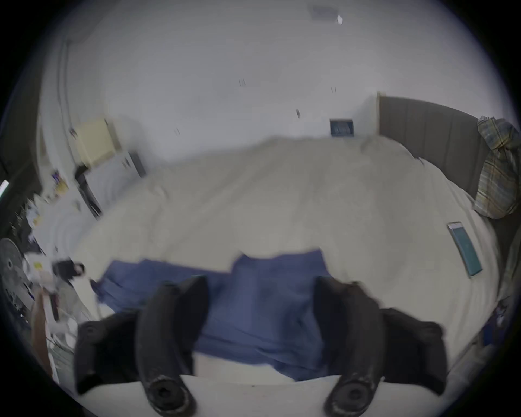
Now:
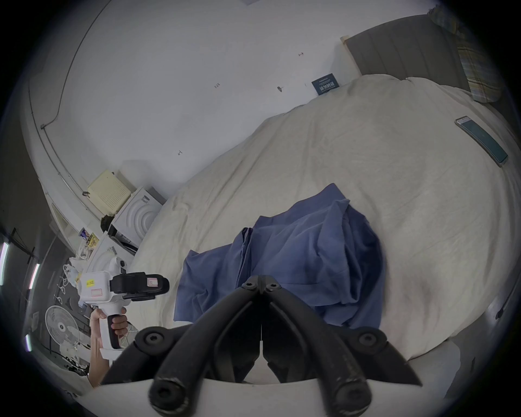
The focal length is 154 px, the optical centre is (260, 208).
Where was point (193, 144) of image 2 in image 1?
[193, 129]
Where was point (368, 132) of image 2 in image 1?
[367, 205]
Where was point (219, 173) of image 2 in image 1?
[208, 174]
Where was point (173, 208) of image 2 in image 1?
[150, 188]
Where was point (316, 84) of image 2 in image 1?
[333, 123]
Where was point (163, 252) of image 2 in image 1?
[127, 235]
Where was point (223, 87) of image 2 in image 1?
[247, 87]
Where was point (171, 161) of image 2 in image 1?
[165, 136]
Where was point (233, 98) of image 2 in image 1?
[251, 103]
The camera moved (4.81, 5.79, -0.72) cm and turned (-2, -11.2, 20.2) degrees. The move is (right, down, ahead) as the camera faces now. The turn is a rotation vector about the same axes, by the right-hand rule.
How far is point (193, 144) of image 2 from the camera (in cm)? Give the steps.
Match in image 1: (193, 129)
Lens distortion: too large to triangulate
Estimated depth: about 115.8 cm
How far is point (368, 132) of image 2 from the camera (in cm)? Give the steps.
Match in image 1: (367, 205)
Lens distortion: too large to triangulate
Estimated depth: about 27.8 cm
